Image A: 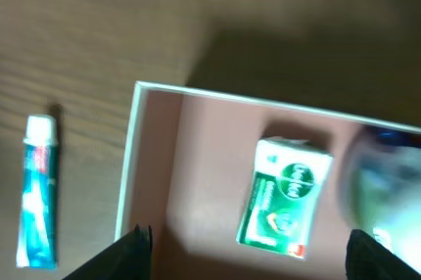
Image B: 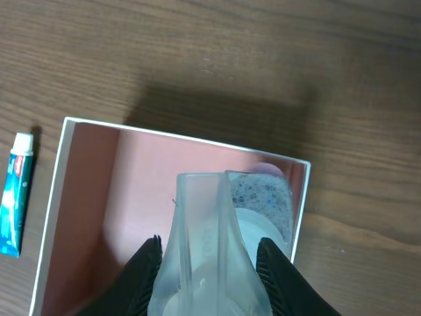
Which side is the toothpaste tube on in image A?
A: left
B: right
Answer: A: left
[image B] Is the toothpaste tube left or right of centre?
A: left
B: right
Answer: A: left
